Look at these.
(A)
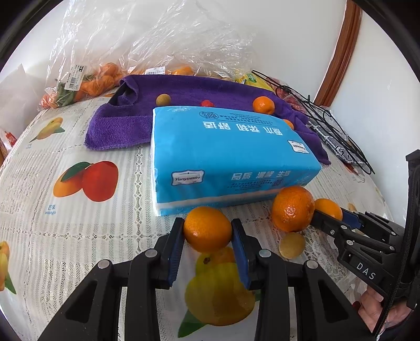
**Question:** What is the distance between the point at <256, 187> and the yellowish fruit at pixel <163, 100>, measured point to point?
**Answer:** Straight line: 19.6 cm.

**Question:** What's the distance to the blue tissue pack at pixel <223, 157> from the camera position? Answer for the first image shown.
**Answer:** 10.1 cm from the camera.

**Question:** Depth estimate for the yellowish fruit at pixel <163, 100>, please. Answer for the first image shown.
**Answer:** It's 22.3 cm away.

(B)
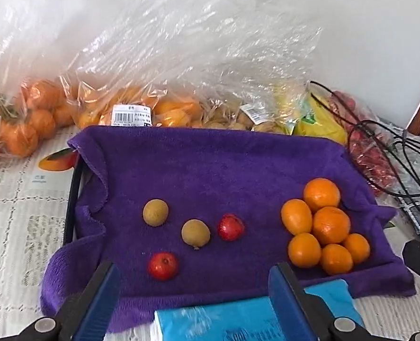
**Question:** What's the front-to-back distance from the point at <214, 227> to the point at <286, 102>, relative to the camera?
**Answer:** My estimate is 9.7 cm.

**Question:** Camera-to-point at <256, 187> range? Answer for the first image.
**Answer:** It's about 12.8 cm away.

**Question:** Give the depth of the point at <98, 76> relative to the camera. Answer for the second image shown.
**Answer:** Maybe 31.4 cm.

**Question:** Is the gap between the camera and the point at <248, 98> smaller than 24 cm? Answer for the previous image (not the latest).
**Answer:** No

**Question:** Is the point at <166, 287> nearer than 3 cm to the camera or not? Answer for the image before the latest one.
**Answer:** No

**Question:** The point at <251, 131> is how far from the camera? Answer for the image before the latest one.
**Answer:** The point at <251, 131> sits about 12.7 cm away.

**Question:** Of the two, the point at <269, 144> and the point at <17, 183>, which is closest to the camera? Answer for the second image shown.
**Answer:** The point at <17, 183> is the nearer one.

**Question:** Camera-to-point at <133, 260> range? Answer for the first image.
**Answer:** Around 6.8 cm.

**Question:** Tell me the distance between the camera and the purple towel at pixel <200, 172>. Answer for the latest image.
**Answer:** It's 34.1 cm away.

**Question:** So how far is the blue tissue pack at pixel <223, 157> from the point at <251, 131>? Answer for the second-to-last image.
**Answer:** roughly 4.6 cm

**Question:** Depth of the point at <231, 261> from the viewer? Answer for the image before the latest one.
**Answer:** Close to 11.5 cm.

